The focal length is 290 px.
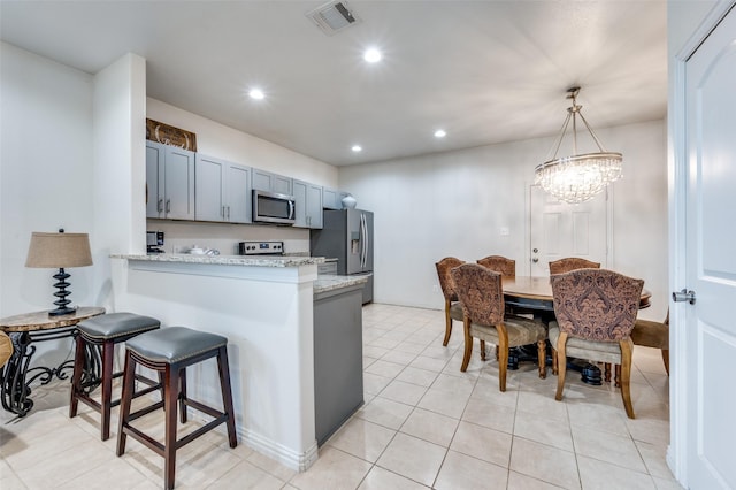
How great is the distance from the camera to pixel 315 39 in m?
2.18

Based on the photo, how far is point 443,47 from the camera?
7.45ft

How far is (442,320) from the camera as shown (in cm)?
445

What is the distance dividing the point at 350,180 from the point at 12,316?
15.6ft

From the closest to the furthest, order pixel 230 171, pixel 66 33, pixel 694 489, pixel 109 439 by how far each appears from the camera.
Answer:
pixel 694 489, pixel 109 439, pixel 66 33, pixel 230 171

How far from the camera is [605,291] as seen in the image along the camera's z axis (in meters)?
1.94

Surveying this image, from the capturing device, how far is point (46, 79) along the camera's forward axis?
2398 millimetres

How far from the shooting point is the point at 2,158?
2.20 metres

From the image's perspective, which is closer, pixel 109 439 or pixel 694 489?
pixel 694 489

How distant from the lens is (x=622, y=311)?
194cm

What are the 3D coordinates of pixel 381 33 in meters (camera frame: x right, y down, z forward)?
(0.10, -1.52, 2.11)

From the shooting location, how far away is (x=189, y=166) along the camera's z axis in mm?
3100

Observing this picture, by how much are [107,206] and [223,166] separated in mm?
1233

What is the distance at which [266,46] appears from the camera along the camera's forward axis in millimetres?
2252

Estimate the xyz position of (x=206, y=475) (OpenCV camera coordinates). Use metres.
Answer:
(-0.82, 1.17, 1.49)

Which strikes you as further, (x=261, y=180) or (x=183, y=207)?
(x=261, y=180)

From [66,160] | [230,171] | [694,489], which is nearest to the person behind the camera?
[694,489]

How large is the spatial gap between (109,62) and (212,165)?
114 centimetres

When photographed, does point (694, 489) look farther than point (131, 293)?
No

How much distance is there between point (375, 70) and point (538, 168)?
198 centimetres

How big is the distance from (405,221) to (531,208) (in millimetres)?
2028

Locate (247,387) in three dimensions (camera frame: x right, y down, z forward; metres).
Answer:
(-0.70, 0.83, 1.71)

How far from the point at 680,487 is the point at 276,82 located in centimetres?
384
